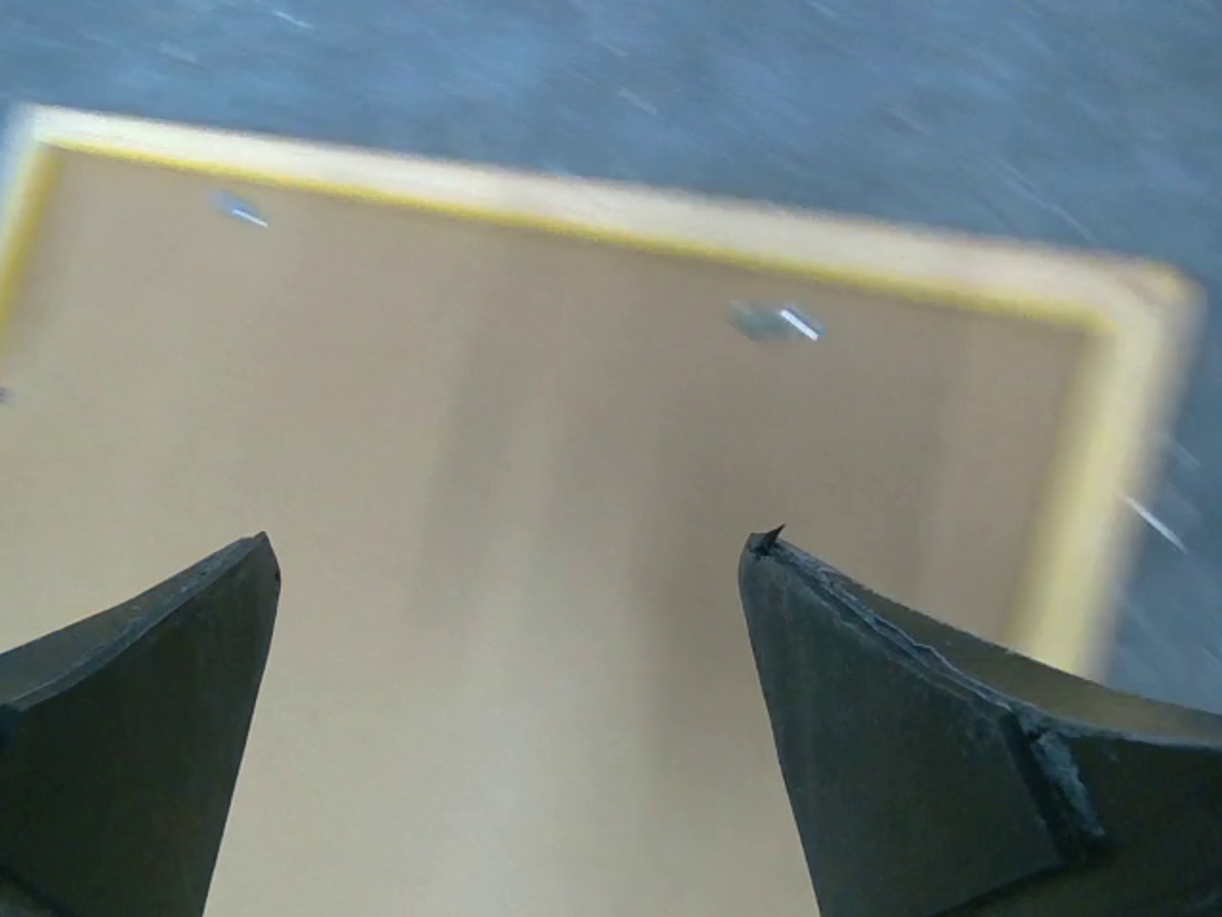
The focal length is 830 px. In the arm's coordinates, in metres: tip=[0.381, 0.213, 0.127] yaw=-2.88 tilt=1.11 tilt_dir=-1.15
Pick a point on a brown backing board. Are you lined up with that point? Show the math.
Brown backing board: at (474, 423)
Going straight down, the gripper lands at: (631, 583)
Gap right in the picture: about -0.054 m
Gap up in the picture: about 0.057 m
Picture right, in the arm's axes = (cos(yaw), sin(yaw)) = (cos(-2.88), sin(-2.88)) = (-0.966, -0.259)
Picture up, in the arm's axes = (-sin(yaw), cos(yaw)) = (0.259, -0.966)
Move = gap right * picture right + gap up * picture up = -0.054 * (-0.966, -0.259) + 0.057 * (0.259, -0.966) = (0.067, -0.041) m
Target = tip + move = (0.381, 0.213) + (0.067, -0.041) = (0.448, 0.172) m
Distance to move = sqrt(0.067^2 + (-0.041)^2) = 0.079 m
Lined up (within 0.02 m)? 0.079 >= 0.02, so no
